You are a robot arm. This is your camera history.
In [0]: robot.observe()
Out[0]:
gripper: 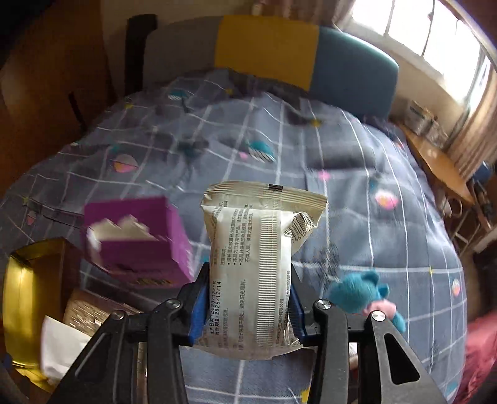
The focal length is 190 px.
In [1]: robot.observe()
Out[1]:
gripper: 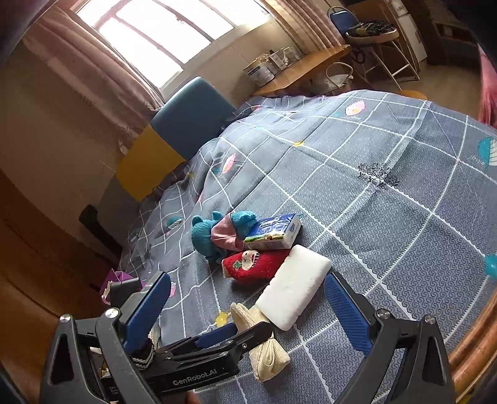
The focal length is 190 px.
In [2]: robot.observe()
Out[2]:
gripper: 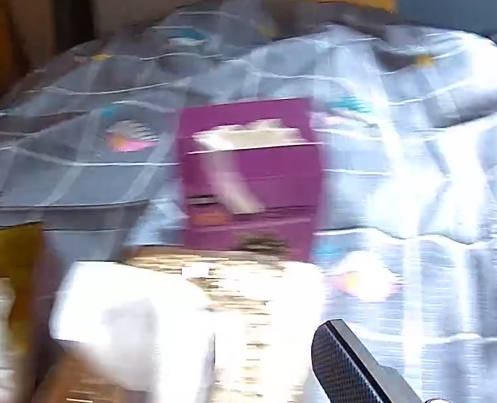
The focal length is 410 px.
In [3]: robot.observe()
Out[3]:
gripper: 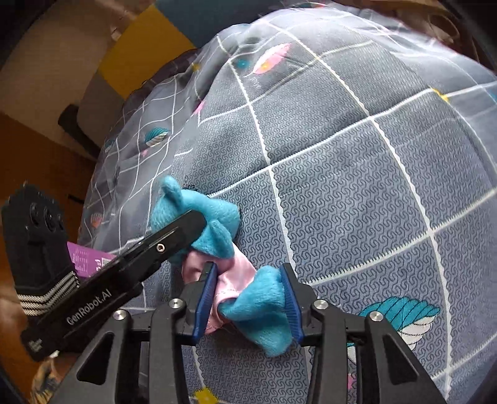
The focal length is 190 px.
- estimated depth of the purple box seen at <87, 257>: 22.8 cm
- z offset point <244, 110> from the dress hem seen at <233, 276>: 7.3 cm
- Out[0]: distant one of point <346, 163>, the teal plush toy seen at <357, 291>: Point <346, 163>
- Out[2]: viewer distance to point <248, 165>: 25.4 cm
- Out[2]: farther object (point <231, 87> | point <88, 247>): Point <231, 87>
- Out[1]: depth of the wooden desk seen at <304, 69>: 69.1 cm
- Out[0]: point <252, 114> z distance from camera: 45.5 cm
